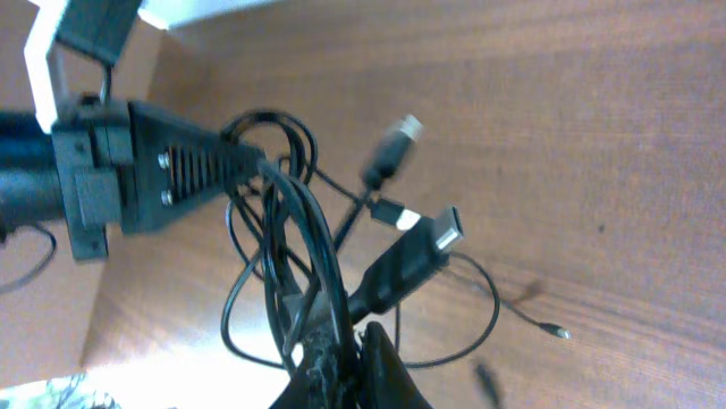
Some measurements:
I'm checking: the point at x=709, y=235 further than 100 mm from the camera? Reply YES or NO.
YES.

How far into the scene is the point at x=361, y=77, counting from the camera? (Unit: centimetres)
52.7 cm.

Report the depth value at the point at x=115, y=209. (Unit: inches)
6.8 in.

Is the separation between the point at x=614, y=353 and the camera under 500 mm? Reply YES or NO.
YES.

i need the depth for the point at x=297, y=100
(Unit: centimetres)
59.0 cm.

